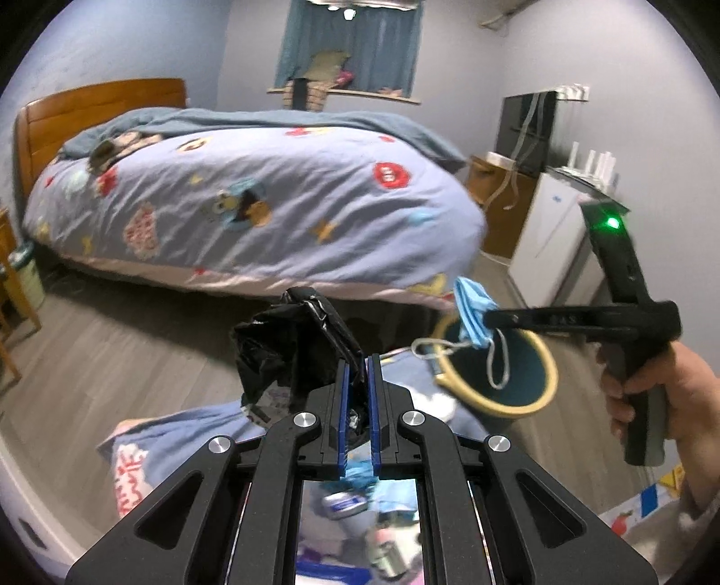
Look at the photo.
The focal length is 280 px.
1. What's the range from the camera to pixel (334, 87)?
92.2 inches
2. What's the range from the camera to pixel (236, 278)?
22.2 inches
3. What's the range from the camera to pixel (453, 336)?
20.8 inches
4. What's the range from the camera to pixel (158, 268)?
23.5 inches
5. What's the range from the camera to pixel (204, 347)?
27.1 inches
